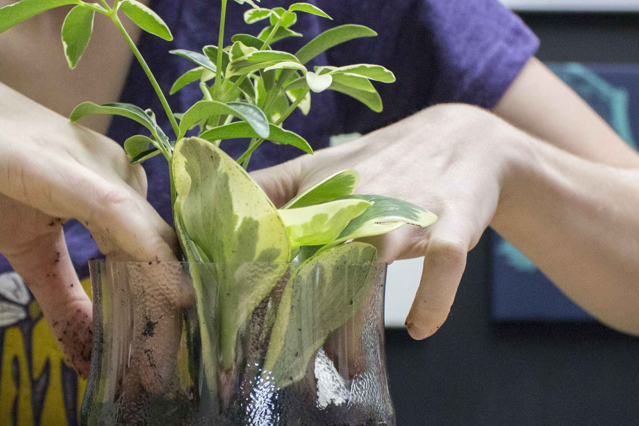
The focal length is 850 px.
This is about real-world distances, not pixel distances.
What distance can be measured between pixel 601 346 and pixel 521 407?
0.19 metres

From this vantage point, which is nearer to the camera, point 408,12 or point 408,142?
point 408,142

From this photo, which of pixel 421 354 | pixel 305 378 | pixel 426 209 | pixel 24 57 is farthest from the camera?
pixel 421 354

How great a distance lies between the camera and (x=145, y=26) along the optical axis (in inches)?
16.7

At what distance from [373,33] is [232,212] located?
0.38 ft

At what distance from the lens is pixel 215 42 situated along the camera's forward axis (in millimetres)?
855

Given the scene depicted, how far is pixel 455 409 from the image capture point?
161cm

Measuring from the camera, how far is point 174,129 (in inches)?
19.1

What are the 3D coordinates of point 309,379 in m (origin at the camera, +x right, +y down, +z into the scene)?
(0.00, 0.08, 0.39)

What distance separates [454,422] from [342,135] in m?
0.81

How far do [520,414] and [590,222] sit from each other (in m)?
0.99

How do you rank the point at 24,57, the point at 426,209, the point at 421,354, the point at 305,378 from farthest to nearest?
the point at 421,354 > the point at 24,57 > the point at 426,209 > the point at 305,378

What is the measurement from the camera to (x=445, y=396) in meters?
1.61

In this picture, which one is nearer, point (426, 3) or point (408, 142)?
point (408, 142)

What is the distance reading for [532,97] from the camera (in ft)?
2.79

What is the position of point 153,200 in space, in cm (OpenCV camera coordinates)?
(-16, -1, 81)

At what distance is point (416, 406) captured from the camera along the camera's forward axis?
160 centimetres

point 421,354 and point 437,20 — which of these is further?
point 421,354

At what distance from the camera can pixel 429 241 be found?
1.48ft

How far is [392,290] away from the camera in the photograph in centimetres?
151

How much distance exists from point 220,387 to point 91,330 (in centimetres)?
18

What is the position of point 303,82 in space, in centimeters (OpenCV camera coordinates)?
(-1, -7, 47)

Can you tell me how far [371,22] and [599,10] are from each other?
92 centimetres
